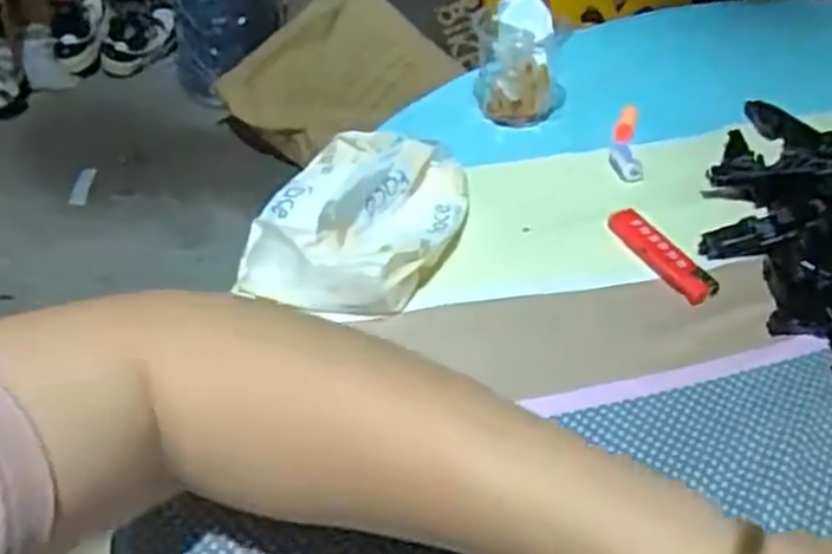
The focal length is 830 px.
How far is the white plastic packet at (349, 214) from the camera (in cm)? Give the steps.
Endpoints: (251, 225), (464, 225)
True size ≈ 12.2 cm
Size in pixels = 464 − 251 = 213 px
Depth = focal length × true size / size in pixels = 830 × 12.2 / 213 = 47.5 cm
